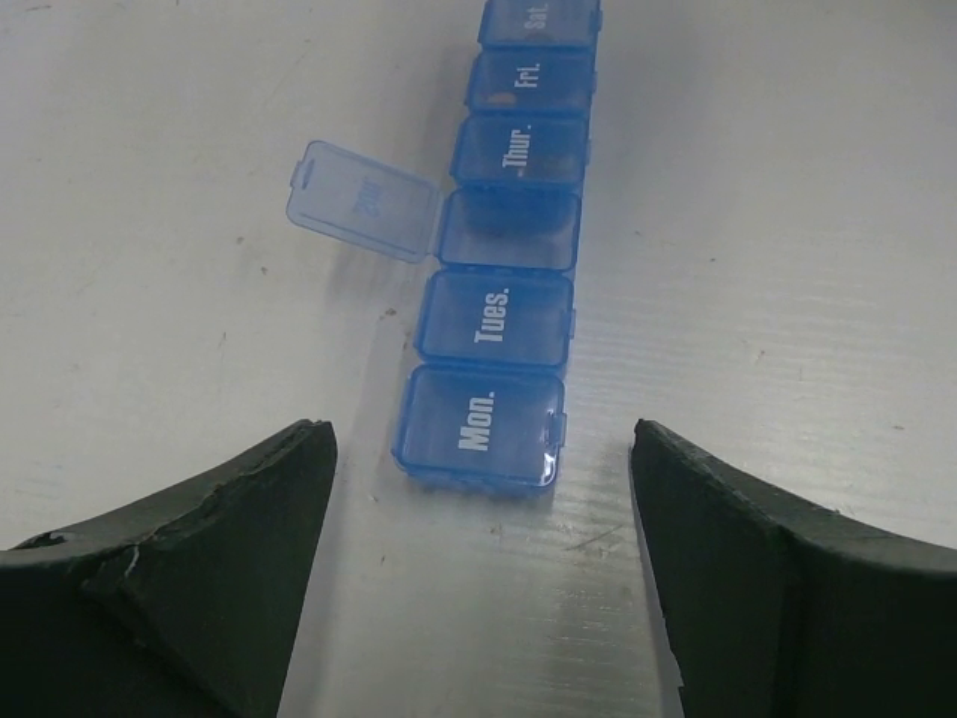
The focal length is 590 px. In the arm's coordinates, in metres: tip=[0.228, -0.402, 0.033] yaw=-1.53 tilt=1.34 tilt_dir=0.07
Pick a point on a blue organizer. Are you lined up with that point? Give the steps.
Blue organizer: pixel (513, 81)
Where the gripper would land if lowered straight down: (479, 435)
Gap right in the image ≈ 0.011 m
Gap up in the image ≈ 0.113 m
Image right, in the arm's axes = (cos(yaw), sin(yaw)) = (cos(-1.53), sin(-1.53)) = (0.041, -0.999)
Image up, in the arm's axes = (-sin(yaw), cos(yaw)) = (0.999, 0.041)
Move = gap right × image right + gap up × image up = 0.011 × (0.041, -0.999) + 0.113 × (0.999, 0.041) = (0.113, -0.006) m
Target = tip + move = (0.228, -0.402) + (0.113, -0.006) = (0.341, -0.408) m
Length of the move = √(0.113² + (-0.006)²) = 0.113 m
Lined up (within 0.02 m)? 0.113 ≥ 0.02, so no
